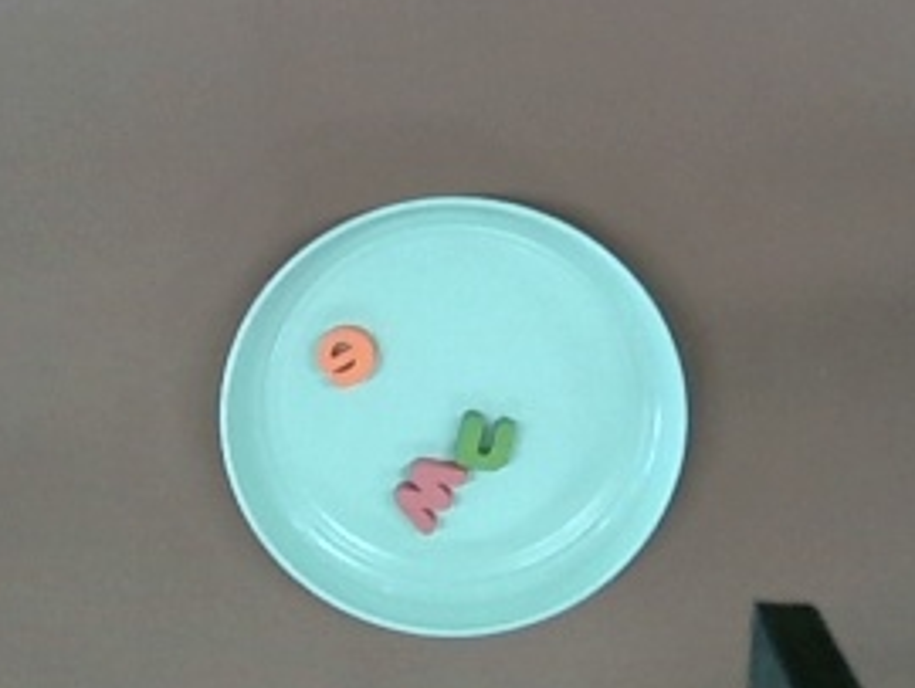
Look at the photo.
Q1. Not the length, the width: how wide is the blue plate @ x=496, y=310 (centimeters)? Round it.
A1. Just about 20 cm.

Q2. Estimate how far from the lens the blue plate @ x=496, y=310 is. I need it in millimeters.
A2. Approximately 567 mm.

